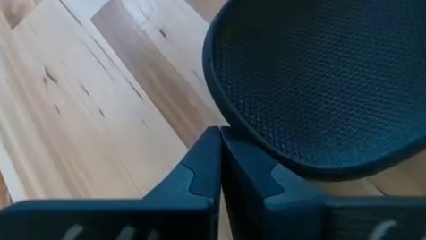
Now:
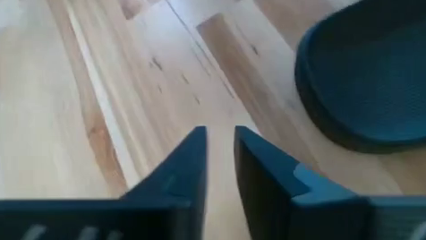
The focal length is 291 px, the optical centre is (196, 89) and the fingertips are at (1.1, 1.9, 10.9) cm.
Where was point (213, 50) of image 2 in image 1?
[114, 44]
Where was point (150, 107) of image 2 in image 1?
[48, 134]
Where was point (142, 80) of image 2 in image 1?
[36, 100]
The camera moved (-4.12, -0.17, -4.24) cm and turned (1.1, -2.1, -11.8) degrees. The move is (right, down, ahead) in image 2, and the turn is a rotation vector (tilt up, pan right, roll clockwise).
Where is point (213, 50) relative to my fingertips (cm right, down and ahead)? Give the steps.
Match in image 1: (114, 44)
Lens distortion: small
With the camera's turn undone = (114, 44) rotated by (-1.1, 2.1, 11.8) degrees = (136, 36)
Shift in x = 136 - 213 = -77 px
Pixels from centre = 136 - 196 = -60 px
Depth = (focal length * move right - pixels from centre * move ahead) / shift = (291 * (-4.12) - (-60) * (-4.24)) / (-77) = (-1198.92 - 254.4) / (-77) = -1453.32 / (-77) = 18.9 cm
Right of the camera = (x - centre x) * depth / focal length = (213 - 196) * 18.9 / 291 = 1.1 cm
Down from the camera = (y - centre y) * depth / focal length = (50 - 89) * 18.9 / 291 = -2.5 cm
Offset = (right, down, depth) - fingertips = (1.1, -2.5, 18.9) - (1.1, 1.9, 10.9) = (0.0, -4.4, 8.0) cm
Between the fingers? no
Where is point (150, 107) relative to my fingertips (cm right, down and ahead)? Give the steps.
Match in image 1: (48, 134)
Lens distortion: small
With the camera's turn undone = (48, 134) rotated by (-1.1, 2.1, 11.8) degrees = (54, 109)
Shift in x = 54 - 150 = -96 px
Pixels from centre = 54 - 196 = -142 px
Depth = (focal length * move right - pixels from centre * move ahead) / shift = (291 * (-4.12) - (-142) * (-4.24)) / (-96) = (-1198.92 - 602.08) / (-96) = -1801 / (-96) = 18.8 cm
Right of the camera = (x - centre x) * depth / focal length = (150 - 196) * 18.8 / 291 = -3.0 cm
Down from the camera = (y - centre y) * depth / focal length = (107 - 89) * 18.8 / 291 = 1.2 cm
Offset = (right, down, depth) - fingertips = (-3.0, 1.2, 18.8) - (1.1, 1.9, 10.9) = (-4.1, -0.7, 7.9) cm
Between the fingers? no
